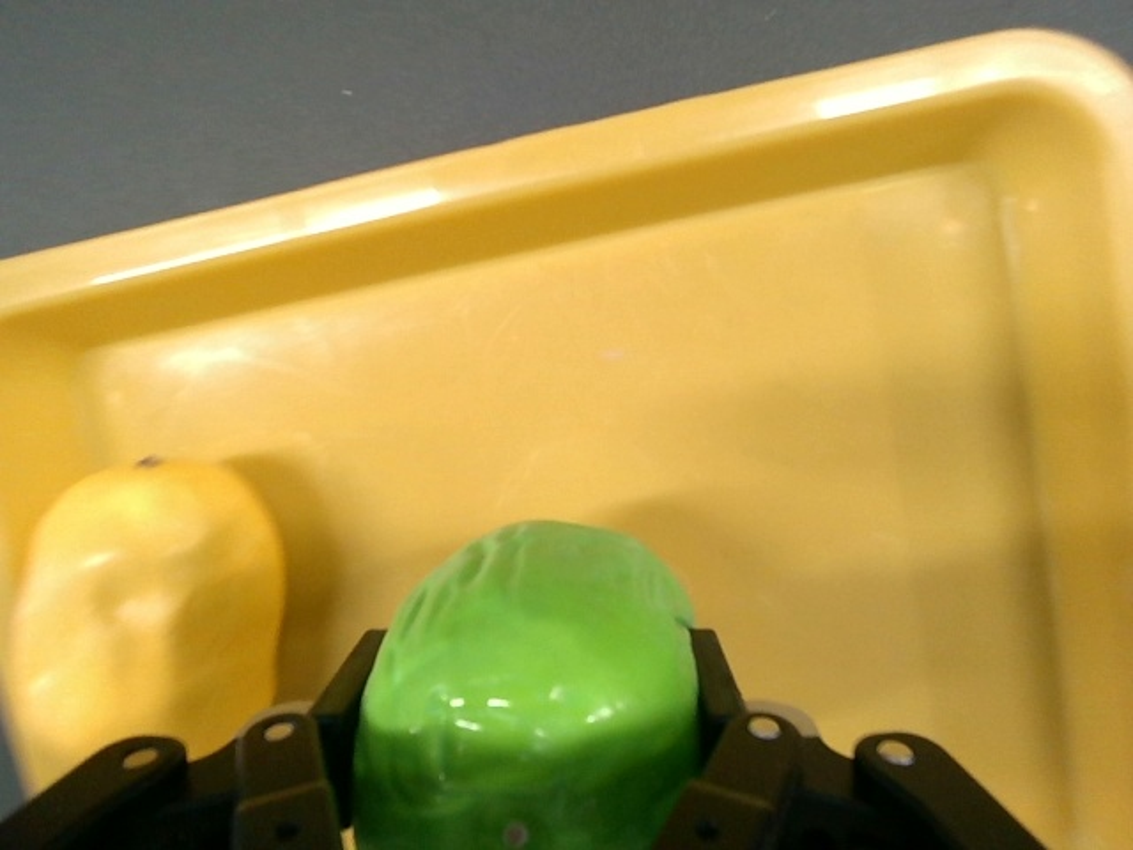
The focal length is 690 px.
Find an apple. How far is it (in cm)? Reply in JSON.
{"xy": [531, 673], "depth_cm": 10.8}
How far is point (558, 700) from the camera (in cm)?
10.6
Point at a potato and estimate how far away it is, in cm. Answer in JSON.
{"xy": [151, 594], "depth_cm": 15.5}
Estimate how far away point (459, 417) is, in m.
0.205
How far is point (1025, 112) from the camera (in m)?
0.172
